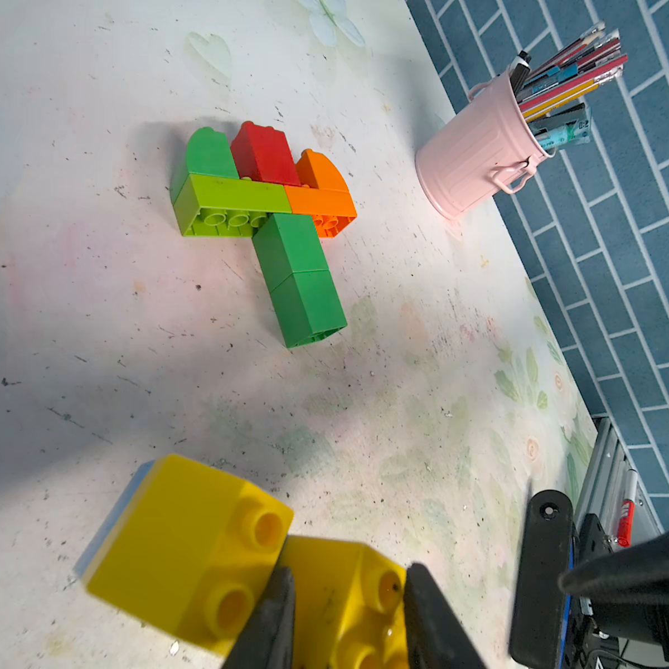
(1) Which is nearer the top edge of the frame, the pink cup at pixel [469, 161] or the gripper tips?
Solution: the pink cup at pixel [469, 161]
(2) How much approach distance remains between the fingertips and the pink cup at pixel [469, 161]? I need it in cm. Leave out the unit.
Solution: 38.1
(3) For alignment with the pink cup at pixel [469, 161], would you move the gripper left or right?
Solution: right
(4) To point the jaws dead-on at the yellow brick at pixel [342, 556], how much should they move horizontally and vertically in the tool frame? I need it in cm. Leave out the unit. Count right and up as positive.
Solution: (-0.2, 1.1)
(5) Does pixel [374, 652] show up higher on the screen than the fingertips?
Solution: no
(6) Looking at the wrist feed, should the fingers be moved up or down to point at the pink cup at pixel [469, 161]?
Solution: up
